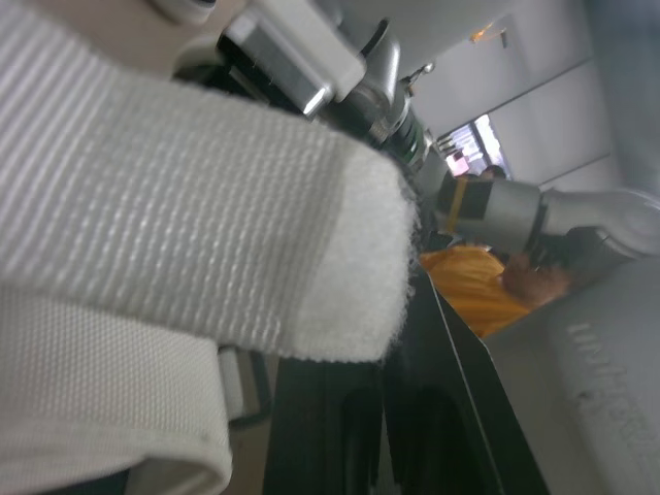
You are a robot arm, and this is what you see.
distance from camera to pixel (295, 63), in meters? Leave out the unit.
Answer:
0.101
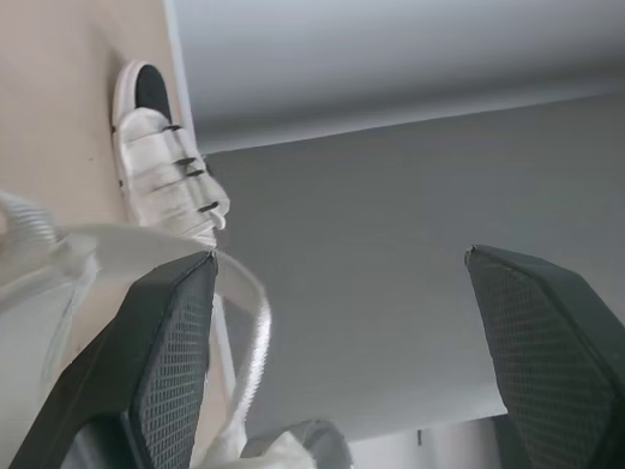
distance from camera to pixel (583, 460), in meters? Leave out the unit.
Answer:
0.064
